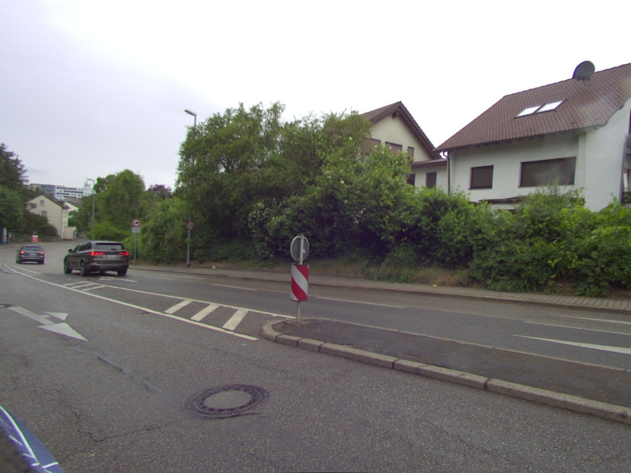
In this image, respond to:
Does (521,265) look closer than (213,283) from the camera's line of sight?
Yes

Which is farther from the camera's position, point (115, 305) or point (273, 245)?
point (273, 245)

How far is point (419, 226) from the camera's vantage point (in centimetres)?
1615

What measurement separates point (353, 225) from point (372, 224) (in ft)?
3.45

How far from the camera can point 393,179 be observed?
1870 cm

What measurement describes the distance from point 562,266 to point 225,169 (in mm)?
20371

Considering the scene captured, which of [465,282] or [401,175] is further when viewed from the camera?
[401,175]

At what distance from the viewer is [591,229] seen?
12.6 m

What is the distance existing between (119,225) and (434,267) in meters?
42.9

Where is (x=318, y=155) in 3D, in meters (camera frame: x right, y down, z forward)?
(0.16, -3.77, 18.75)

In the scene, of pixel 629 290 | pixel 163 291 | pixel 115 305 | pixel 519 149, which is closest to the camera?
pixel 115 305

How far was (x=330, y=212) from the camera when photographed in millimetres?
17758

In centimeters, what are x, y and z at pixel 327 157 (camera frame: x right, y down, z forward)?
(58, -354, 1808)

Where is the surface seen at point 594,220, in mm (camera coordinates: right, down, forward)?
(8849, -503, 12146)

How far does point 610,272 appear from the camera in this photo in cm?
1091

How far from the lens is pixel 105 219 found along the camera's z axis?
4808 cm

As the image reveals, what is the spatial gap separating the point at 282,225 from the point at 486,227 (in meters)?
9.84

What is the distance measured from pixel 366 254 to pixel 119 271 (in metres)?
11.8

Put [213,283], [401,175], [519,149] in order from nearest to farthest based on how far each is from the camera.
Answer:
1. [213,283]
2. [401,175]
3. [519,149]

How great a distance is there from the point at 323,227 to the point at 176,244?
45.1ft

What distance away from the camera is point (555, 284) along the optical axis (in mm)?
11694

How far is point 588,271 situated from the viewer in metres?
11.2

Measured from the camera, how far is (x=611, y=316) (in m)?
10.9
